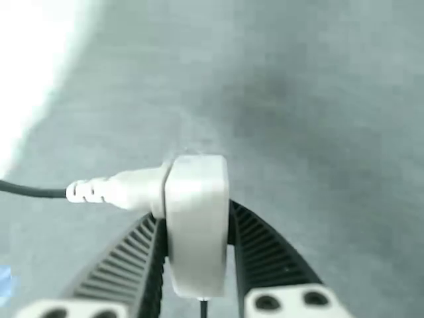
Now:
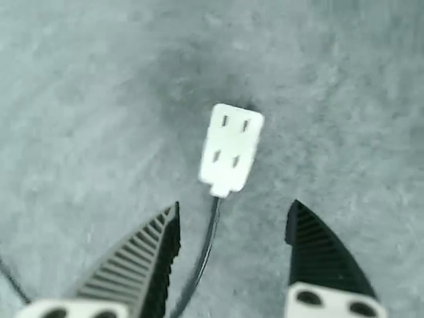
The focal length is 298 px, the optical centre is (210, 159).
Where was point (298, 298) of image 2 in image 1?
on the gripper
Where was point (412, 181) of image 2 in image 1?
out of view
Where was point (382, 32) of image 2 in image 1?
out of view
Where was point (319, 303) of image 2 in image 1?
on the gripper
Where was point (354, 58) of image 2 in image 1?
out of view
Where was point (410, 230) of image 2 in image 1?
out of view
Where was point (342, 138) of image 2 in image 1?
out of view
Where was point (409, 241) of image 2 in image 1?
out of view
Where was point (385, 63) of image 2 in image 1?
out of view
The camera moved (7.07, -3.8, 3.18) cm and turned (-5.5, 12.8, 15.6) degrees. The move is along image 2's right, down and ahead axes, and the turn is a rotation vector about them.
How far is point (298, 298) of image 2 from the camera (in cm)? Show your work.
Same point in image 1: it moves with the camera, so can't triangulate
Depth by eye ≈ 7.6 cm
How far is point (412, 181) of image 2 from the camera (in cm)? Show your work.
Same point in image 1: out of view, so can't triangulate
Depth by eye ≈ 18.4 cm
